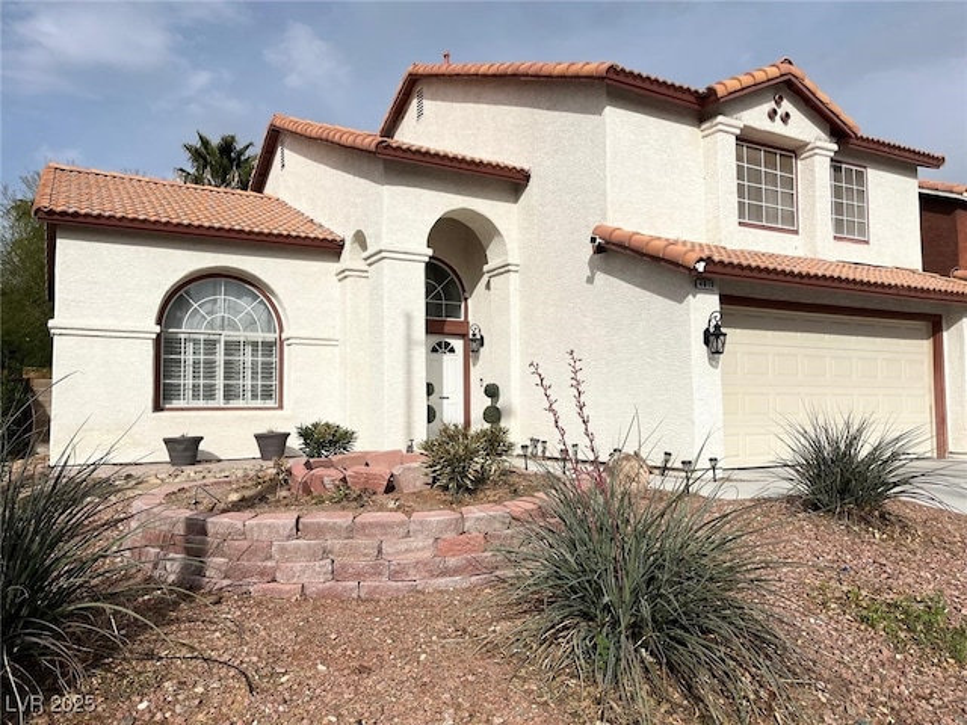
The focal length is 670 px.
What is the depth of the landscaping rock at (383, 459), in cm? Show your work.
Opposite edges: (366, 460), (403, 457)
True span: about 38.3 cm
Span in pixels = sqrt((403 - 366)^2 + (460 - 457)^2) = 37 px
Depth = focal length * true span / span in pixels = 670 * 38.3 / 37 = 693.5 cm
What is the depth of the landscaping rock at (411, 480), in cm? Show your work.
Opposite edges: (392, 479), (431, 479)
True span: about 34.3 cm
Span in pixels = 431 - 392 = 39 px
Depth = focal length * true span / span in pixels = 670 * 34.3 / 39 = 589.3 cm
